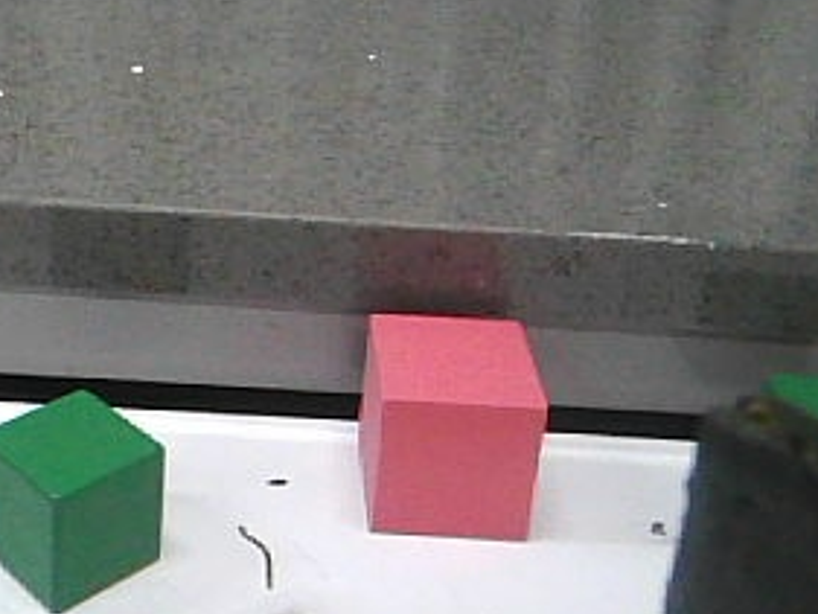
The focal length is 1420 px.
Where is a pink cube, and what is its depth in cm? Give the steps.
Pixel: (455, 405)
Edge pixels: (445, 533), (459, 318)
Size in the image = √((459 - 445)² + (533 - 318)²) = 215 px
Actual size ≈ 8.1 cm
Distance = focal length × actual size / size in the image = 1420 × 8.1 / 215 = 53.5 cm
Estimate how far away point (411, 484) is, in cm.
52.7
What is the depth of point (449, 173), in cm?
61.2
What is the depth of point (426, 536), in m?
0.537
